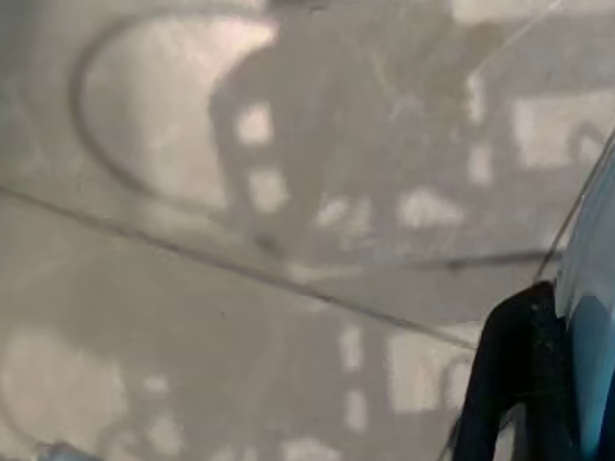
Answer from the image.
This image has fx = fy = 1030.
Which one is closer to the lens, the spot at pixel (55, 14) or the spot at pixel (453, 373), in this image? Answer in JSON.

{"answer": "spot at pixel (55, 14)"}

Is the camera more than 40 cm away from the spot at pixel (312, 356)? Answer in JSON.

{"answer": true}

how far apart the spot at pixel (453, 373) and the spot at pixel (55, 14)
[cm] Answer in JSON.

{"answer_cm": 33.0}

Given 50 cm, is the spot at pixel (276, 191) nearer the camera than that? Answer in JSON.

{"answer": false}

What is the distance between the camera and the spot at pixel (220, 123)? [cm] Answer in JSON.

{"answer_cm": 62.5}

